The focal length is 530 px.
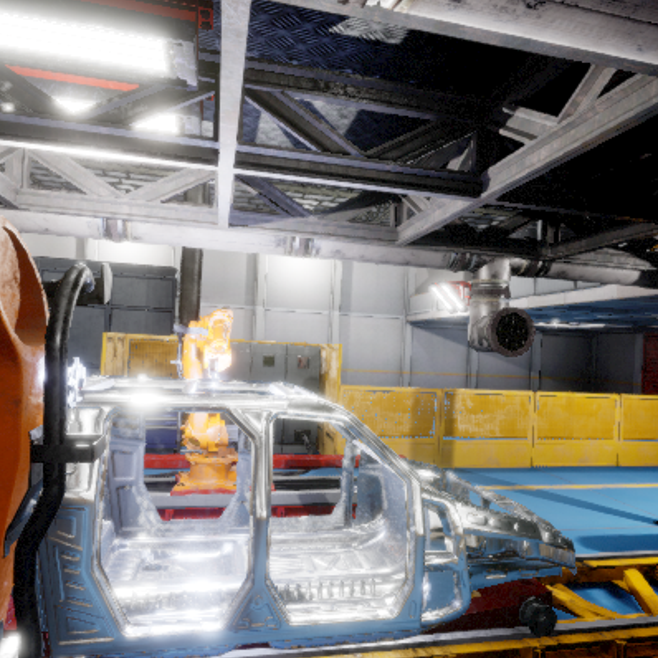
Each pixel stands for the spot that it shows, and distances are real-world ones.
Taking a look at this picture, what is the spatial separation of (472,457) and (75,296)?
9814mm

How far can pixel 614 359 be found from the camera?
97.9ft

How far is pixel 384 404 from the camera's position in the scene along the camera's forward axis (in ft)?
32.0

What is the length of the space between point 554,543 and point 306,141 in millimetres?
3251

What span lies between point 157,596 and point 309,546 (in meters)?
1.50

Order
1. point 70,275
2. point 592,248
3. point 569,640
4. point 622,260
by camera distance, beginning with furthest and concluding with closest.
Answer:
point 622,260
point 592,248
point 569,640
point 70,275

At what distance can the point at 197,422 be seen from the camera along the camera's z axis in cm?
604

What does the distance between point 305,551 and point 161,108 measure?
146 inches

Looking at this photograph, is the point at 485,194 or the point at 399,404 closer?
the point at 485,194

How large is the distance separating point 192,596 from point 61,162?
14.3ft

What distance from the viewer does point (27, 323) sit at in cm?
126

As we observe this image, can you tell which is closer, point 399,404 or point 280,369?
point 399,404

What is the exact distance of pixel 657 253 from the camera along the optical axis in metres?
7.22

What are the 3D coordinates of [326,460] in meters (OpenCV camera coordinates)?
(-0.03, 1.86, 7.35)

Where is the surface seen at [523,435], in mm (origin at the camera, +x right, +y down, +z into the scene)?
(3870, 2140, 10333)

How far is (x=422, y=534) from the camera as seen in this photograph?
309 centimetres

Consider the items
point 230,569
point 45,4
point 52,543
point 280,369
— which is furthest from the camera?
point 280,369

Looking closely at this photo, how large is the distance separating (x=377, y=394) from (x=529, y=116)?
6702 mm

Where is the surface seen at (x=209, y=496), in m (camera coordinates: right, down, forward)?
(-1.40, 1.98, 6.14)

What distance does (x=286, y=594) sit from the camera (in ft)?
12.1

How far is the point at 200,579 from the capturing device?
12.2 ft

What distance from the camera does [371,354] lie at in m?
28.6

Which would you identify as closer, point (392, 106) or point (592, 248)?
point (392, 106)
